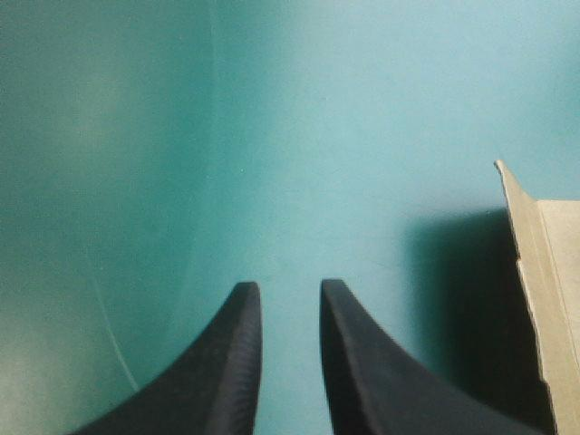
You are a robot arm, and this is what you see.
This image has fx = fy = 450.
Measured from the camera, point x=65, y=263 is 230 mm away.
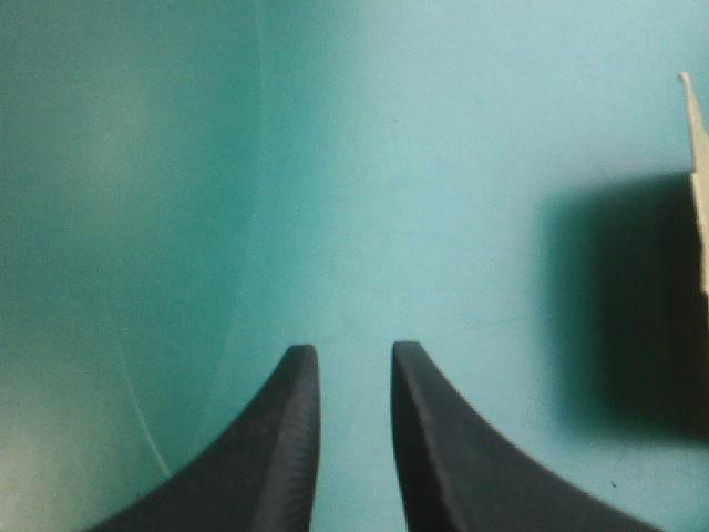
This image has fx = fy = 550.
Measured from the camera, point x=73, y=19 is 280 mm away.
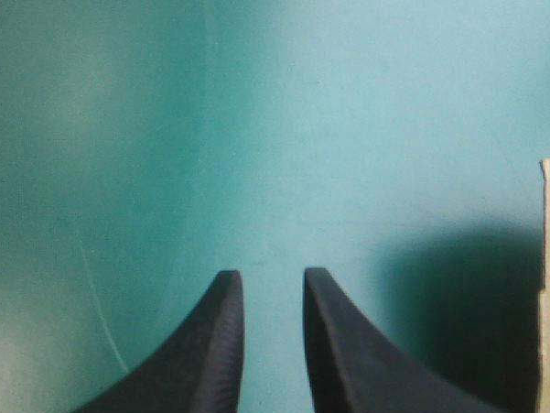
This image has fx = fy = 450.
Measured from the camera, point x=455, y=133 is 291 mm away.
